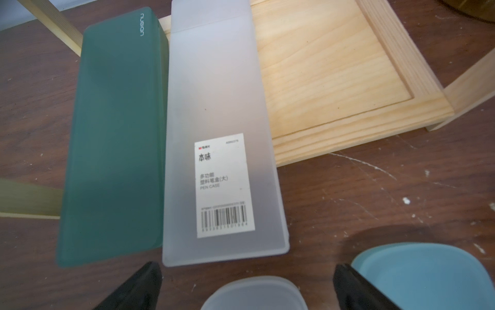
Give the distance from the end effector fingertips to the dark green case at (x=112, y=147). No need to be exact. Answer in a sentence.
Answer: Measured from the fingertips, the dark green case at (x=112, y=147) is 12 centimetres away.
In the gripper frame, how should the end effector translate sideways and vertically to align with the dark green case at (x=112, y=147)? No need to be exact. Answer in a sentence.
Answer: Aligning the claw with the dark green case at (x=112, y=147) in the end effector's frame takes 10 centimetres to the left and 4 centimetres up.
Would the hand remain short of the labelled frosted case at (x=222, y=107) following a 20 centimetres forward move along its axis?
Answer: nope
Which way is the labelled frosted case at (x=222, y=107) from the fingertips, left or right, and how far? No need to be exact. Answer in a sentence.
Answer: I need to move sideways to line up with the labelled frosted case at (x=222, y=107), and the move is 2 centimetres to the left.
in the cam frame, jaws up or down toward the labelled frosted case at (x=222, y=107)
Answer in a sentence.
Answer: In the wrist camera frame, the gripper points at the labelled frosted case at (x=222, y=107) by going up.
